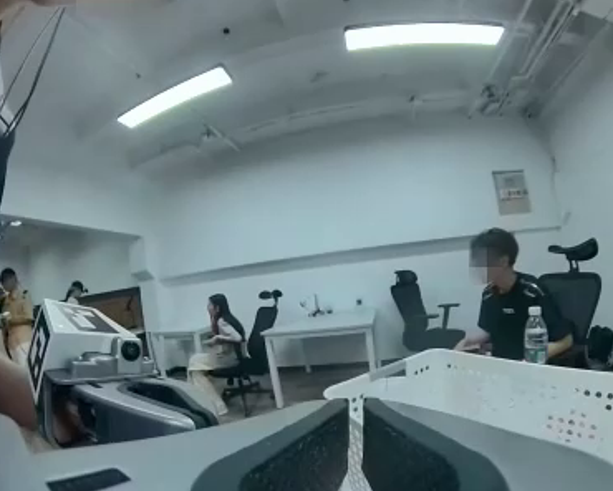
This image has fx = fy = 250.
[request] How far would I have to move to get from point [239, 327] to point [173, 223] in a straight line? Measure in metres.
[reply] 2.21 m
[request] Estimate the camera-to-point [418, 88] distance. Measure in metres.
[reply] 2.63 m
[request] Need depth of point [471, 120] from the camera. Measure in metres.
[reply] 2.76 m
